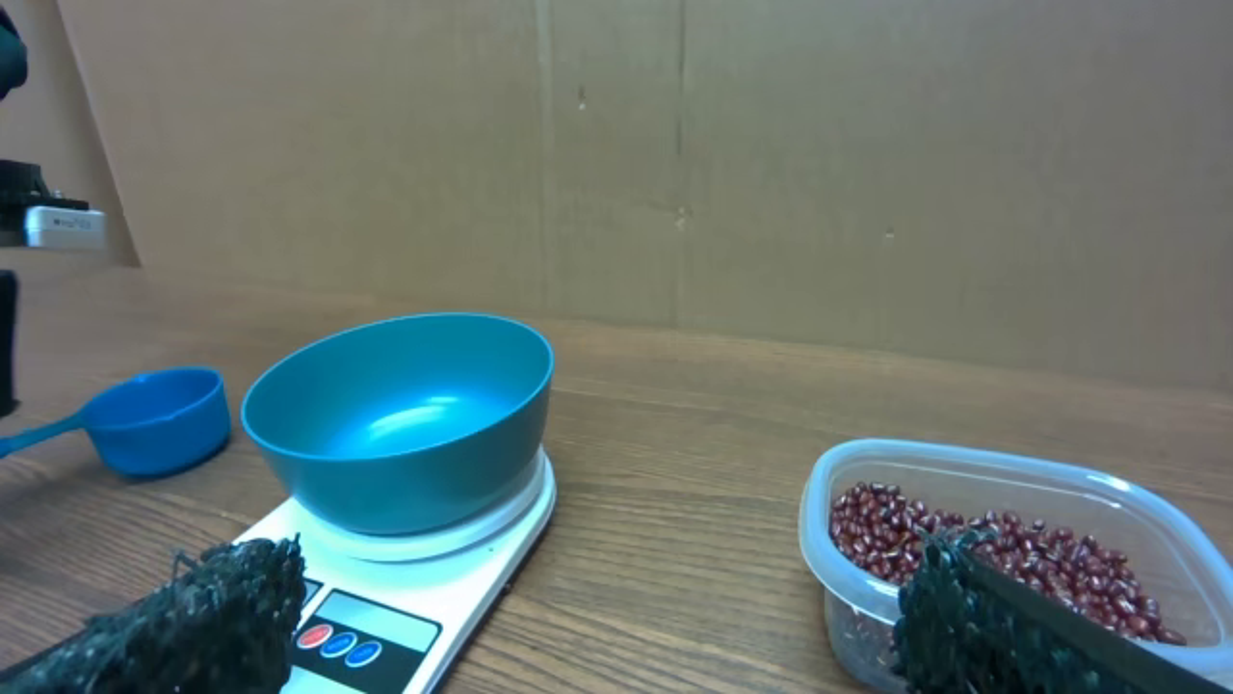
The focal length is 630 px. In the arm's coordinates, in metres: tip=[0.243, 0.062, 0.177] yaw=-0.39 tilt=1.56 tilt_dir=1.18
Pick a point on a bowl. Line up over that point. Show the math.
Bowl: at (395, 417)
Where the gripper would land: below the image
Error right in the image ≈ -0.149 m
Error up in the image ≈ 0.288 m
Image right, in the arm's axes = (cos(yaw), sin(yaw)) = (cos(-0.39), sin(-0.39)) = (0.925, -0.380)
Image up, in the arm's axes = (-sin(yaw), cos(yaw)) = (0.380, 0.925)
Move = error right × image right + error up × image up = -0.149 × (0.925, -0.380) + 0.288 × (0.380, 0.925) = (-0.028, 0.323) m
Goal = tip + move = (0.243, 0.062) + (-0.028, 0.323) = (0.215, 0.385) m
Length of the move = √((-0.028)² + 0.323²) = 0.324 m
Already lined up (within 0.02 m)? 0.324 ≥ 0.02, so no
